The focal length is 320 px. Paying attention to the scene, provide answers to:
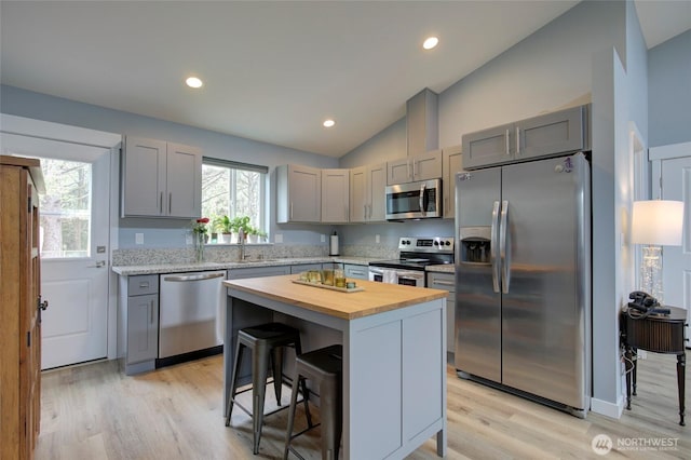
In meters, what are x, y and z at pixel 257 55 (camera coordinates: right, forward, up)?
(-0.78, 2.89, 1.55)

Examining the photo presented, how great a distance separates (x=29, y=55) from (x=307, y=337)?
10.0 ft

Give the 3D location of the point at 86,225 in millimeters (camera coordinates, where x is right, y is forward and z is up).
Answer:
(-2520, 3166, 47)

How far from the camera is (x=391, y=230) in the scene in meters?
4.62

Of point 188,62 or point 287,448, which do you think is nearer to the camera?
point 287,448

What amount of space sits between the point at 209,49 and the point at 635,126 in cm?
385

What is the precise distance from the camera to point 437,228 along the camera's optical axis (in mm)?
4035

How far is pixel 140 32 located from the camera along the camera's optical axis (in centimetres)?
246

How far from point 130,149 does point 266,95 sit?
1.44 meters

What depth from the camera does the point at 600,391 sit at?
226 centimetres

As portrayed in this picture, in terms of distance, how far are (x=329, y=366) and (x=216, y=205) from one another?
3.10 meters

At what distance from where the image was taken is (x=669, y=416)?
7.28ft

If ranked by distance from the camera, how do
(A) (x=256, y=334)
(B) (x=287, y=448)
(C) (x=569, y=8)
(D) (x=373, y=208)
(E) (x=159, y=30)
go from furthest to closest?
(D) (x=373, y=208) > (C) (x=569, y=8) > (E) (x=159, y=30) > (A) (x=256, y=334) > (B) (x=287, y=448)

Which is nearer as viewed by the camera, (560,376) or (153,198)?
(560,376)

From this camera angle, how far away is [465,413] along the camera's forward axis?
2285mm

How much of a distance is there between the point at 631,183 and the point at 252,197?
13.4 feet

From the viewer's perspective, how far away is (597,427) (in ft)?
6.90

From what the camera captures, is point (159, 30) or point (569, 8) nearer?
point (159, 30)

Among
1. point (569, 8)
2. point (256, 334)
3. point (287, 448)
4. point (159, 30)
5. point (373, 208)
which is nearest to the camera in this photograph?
point (287, 448)

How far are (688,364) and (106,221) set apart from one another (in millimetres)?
5845

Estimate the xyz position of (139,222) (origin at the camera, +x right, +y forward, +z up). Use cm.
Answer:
(-219, 346, 7)

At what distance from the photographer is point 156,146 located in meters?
3.30

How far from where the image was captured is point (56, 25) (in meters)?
2.30
